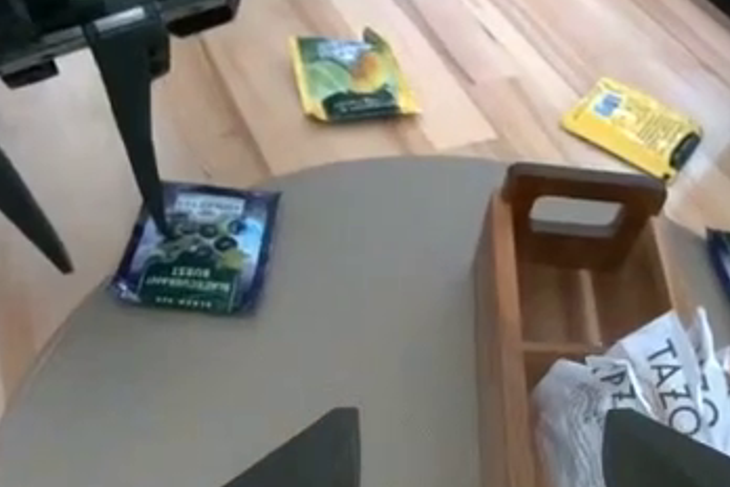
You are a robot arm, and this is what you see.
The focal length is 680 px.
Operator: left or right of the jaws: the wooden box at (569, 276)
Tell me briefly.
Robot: Going by the photo, right.
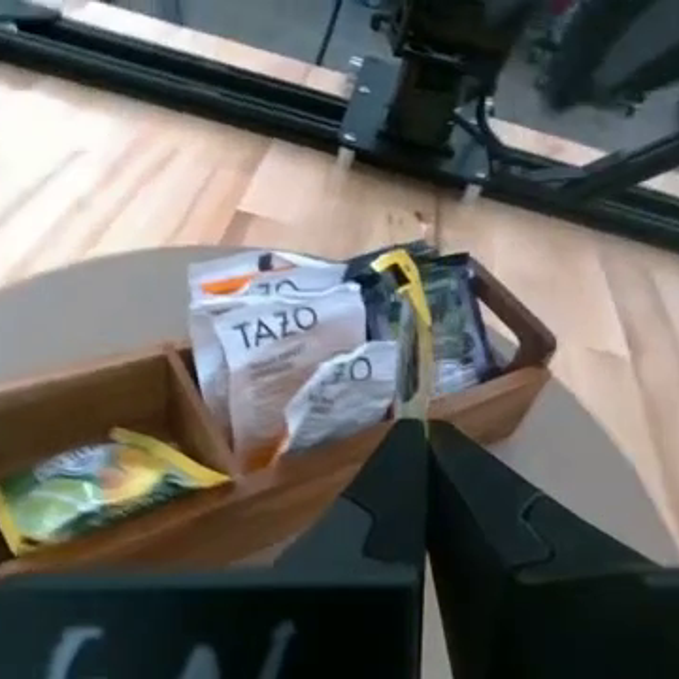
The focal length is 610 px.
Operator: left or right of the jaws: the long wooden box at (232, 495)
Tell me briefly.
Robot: Going by the photo, left.
